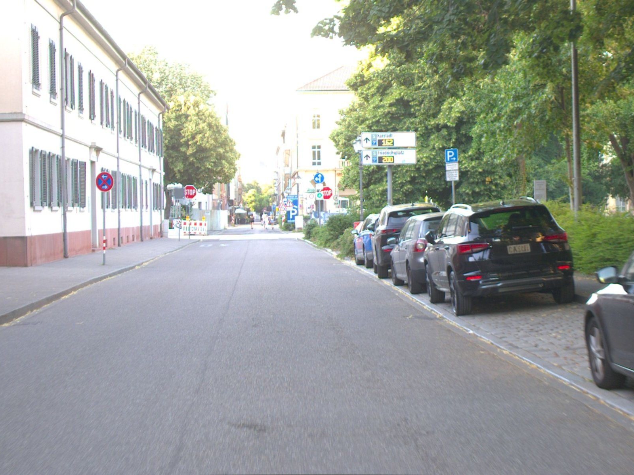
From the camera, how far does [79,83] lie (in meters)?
45.5

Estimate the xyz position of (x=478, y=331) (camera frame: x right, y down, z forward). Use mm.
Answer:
(2127, 1234, 17910)

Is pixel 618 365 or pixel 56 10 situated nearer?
pixel 618 365

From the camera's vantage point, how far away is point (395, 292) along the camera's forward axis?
25631 millimetres

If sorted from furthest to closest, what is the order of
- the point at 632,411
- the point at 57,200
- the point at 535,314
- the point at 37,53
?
the point at 57,200
the point at 37,53
the point at 535,314
the point at 632,411

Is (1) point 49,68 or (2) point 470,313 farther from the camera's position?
(1) point 49,68

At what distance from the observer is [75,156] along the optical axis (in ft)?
142

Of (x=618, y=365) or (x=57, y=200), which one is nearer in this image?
(x=618, y=365)

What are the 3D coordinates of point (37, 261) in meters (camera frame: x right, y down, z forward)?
(-7.54, 0.63, 36.58)

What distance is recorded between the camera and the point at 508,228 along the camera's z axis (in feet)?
64.5

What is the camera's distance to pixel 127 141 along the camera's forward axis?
58997 mm

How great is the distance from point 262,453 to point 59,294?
658 inches

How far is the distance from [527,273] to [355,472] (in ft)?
38.6

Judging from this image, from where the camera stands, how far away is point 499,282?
1949cm

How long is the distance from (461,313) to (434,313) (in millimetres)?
503

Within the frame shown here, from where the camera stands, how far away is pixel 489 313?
20.1m

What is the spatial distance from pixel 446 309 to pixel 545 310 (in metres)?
2.20

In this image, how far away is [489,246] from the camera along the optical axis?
1959 cm

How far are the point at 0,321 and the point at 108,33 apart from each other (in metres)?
33.4

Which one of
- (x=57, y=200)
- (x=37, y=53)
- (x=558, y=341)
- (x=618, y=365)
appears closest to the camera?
(x=618, y=365)

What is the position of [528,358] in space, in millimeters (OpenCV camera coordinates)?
(2248, 1283, 14450)

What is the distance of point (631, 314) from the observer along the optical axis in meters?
10.6

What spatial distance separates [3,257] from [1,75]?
4.88m
